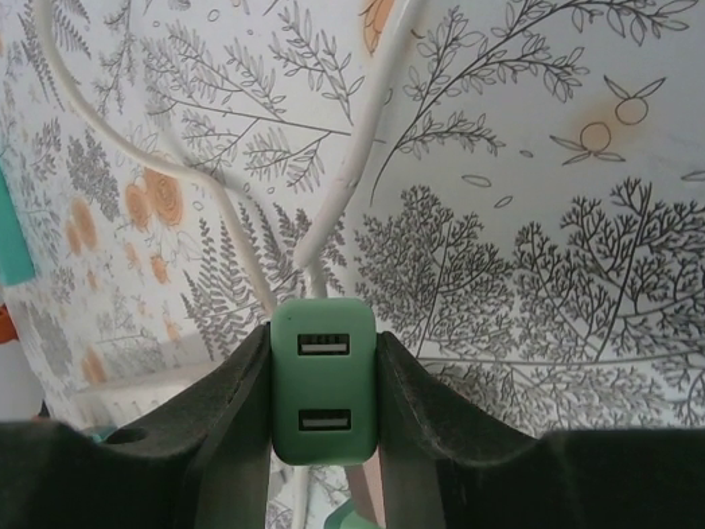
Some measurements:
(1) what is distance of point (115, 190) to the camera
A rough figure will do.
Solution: Roughly 33 cm.
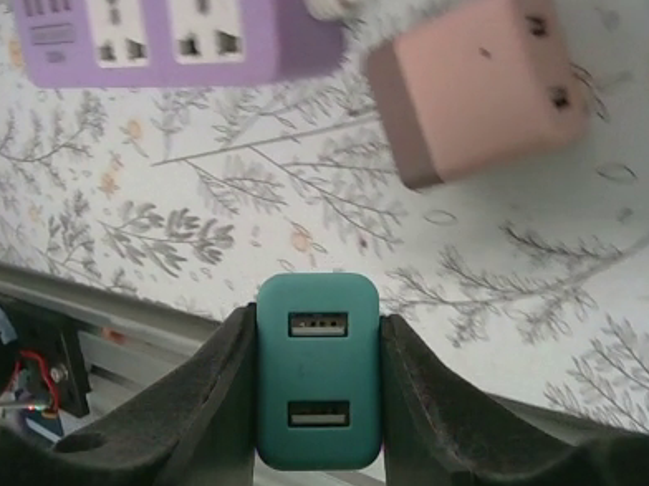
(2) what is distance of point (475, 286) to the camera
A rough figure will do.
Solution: Roughly 20 cm.
